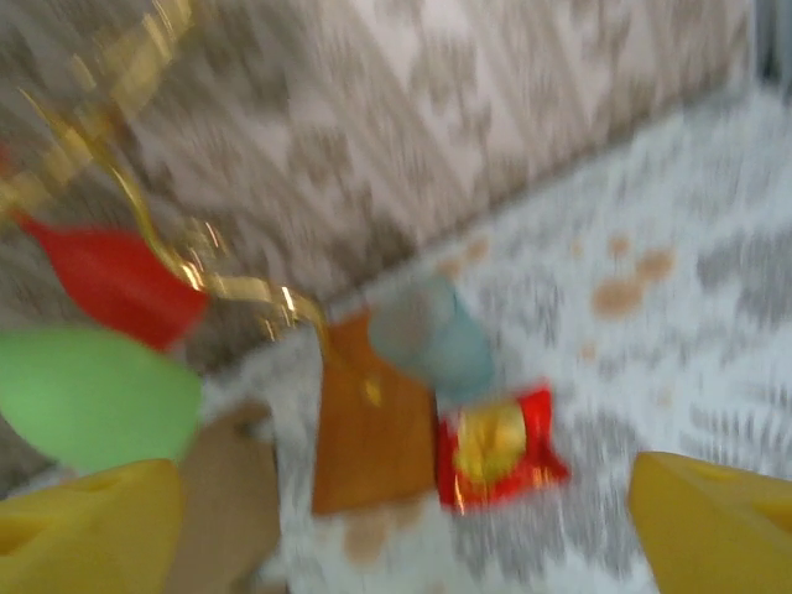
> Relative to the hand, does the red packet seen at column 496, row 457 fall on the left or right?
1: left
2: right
2
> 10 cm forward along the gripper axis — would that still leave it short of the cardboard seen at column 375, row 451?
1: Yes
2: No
1
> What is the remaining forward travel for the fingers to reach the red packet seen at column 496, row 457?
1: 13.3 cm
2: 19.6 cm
2
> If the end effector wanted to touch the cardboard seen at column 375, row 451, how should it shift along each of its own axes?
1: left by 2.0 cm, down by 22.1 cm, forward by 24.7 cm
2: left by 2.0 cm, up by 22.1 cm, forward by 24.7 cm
1
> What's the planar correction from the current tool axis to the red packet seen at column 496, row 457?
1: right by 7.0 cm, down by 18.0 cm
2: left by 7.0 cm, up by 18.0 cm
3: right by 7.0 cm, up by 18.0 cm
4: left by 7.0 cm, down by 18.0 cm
1
